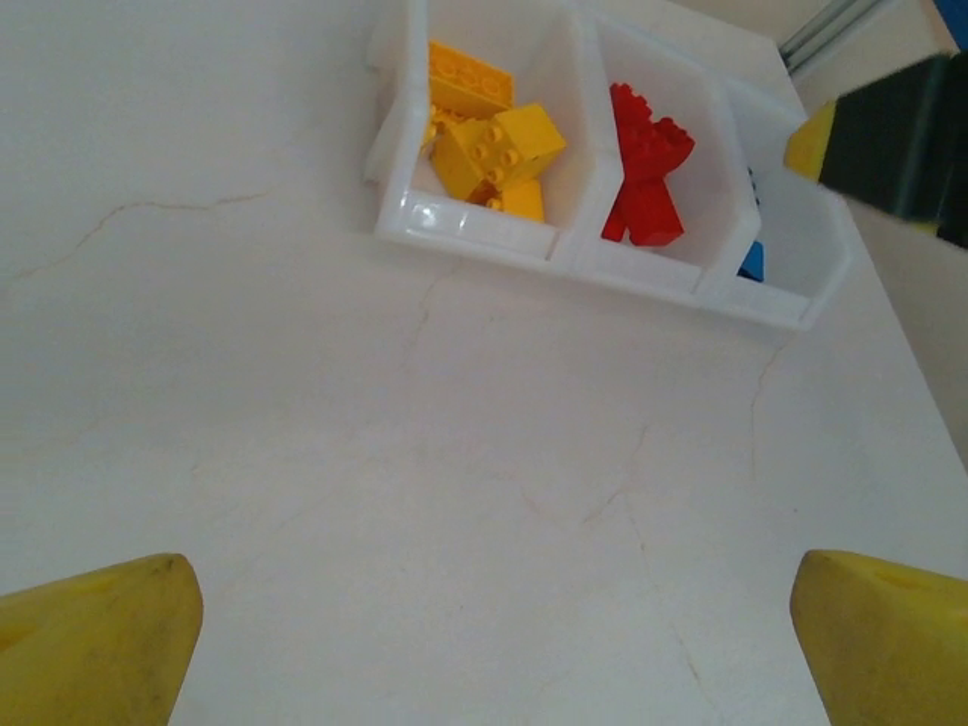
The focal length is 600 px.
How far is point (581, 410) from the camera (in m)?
0.371
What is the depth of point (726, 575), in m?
0.382
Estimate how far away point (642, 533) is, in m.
0.360
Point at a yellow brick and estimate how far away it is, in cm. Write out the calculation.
Location: (469, 86)
Edges: (454, 113), (477, 60)
Span in the image = √((477 − 454)² + (113 − 60)²) = 58 px
Physical span ≈ 3.9 cm
Depth = focal length × physical span / span in the image = 600 × 3.9 / 58 = 40.3 cm
